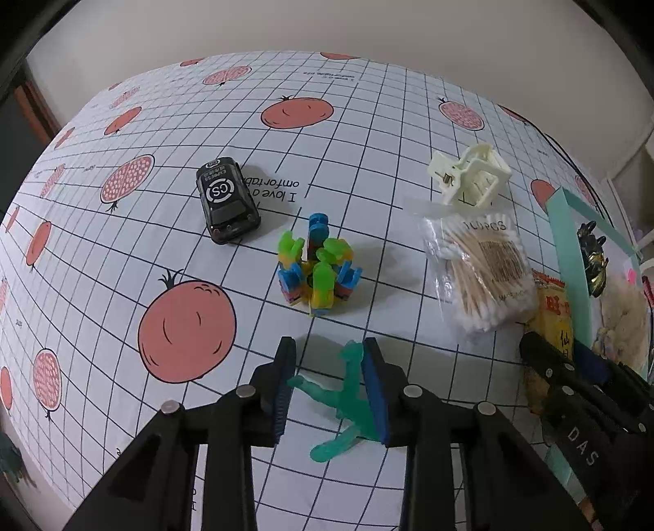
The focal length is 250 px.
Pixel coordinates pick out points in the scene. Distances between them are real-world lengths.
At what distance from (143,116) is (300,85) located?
223mm

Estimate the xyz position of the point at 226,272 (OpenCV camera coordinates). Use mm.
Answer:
(-60, -5, 143)

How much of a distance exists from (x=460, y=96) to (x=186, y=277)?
1.306ft

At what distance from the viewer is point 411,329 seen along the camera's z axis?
0.443 ft

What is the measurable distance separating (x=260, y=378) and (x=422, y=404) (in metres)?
0.06

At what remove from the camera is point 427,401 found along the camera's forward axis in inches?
2.72

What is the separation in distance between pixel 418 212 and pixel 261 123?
0.16m

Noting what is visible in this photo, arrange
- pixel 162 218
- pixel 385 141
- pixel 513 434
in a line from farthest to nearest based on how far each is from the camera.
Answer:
pixel 385 141 → pixel 162 218 → pixel 513 434

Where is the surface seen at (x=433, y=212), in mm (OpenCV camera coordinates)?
(78, -49, 165)

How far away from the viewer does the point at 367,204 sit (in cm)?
16.4

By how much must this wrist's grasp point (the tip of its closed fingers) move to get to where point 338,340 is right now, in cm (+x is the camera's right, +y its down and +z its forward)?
(0.7, -0.3, 0.1)

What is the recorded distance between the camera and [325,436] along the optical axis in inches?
4.46

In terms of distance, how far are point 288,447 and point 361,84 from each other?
0.35 meters

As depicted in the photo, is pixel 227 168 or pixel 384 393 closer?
pixel 384 393

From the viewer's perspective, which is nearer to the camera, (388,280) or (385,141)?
(388,280)

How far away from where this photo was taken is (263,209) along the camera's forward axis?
16.0cm

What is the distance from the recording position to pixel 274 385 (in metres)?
0.08

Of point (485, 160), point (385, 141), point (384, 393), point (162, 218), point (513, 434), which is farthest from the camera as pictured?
point (385, 141)

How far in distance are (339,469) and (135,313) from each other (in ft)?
0.51

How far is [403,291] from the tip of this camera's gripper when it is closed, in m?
0.06

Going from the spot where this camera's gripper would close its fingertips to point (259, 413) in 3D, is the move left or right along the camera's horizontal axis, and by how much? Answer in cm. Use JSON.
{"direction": "left", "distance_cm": 2.1}

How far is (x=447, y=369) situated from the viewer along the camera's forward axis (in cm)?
12.7

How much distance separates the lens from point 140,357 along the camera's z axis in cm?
12.1

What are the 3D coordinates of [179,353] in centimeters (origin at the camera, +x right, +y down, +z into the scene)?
(-8.6, 4.2, 12.5)

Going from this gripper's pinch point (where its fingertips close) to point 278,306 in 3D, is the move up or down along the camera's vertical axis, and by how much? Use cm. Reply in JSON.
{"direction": "up", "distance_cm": 2.1}

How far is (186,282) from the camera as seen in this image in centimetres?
14.0
